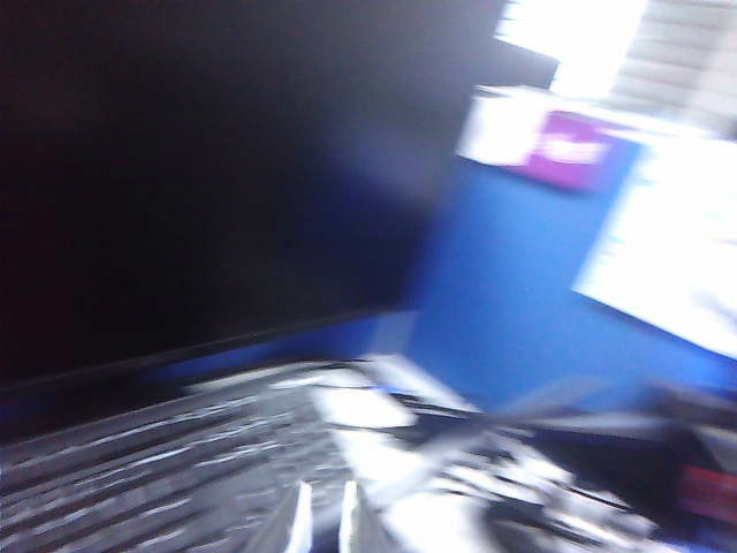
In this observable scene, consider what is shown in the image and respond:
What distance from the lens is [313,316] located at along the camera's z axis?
482 mm

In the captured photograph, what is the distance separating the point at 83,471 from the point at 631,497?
1.127 feet

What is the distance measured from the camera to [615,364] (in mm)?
650

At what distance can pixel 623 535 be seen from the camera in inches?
20.40

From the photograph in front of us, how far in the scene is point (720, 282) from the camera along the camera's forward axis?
22.30 inches

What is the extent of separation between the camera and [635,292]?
2.047 feet

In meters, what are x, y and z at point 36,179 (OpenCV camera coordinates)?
(-0.172, -0.050, 0.263)

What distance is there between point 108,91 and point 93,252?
9.3cm

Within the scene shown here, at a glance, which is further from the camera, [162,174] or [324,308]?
[324,308]

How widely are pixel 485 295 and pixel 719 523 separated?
55.1 centimetres

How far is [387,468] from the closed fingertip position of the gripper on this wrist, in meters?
0.455

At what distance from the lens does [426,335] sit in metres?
0.836

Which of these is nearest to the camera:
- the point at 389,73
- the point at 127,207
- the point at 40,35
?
the point at 40,35

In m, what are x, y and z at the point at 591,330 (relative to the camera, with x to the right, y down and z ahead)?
(0.270, 0.066, 0.665)

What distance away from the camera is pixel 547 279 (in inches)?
27.35

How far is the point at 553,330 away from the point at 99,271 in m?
0.559

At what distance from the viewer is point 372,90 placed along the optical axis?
15.26 inches

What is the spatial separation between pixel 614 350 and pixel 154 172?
1.853 ft

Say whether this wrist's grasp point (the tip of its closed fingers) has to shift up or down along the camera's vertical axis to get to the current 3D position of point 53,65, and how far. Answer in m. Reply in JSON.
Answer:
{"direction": "up", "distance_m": 0.137}

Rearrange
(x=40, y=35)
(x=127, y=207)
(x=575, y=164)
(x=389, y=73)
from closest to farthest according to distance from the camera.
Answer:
(x=40, y=35), (x=127, y=207), (x=389, y=73), (x=575, y=164)

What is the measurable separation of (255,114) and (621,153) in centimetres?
46.3

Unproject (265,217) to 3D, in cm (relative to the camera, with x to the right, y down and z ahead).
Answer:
(-8.2, -4.4, 38.1)

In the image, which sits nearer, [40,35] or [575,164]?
[40,35]

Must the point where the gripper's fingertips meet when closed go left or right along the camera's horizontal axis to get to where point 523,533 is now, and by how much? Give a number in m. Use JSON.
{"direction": "right", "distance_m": 0.137}

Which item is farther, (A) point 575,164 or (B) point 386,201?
(A) point 575,164

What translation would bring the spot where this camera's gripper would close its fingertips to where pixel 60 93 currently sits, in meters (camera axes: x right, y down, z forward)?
(-0.143, -0.126, 0.156)

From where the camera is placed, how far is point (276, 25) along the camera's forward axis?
308 millimetres
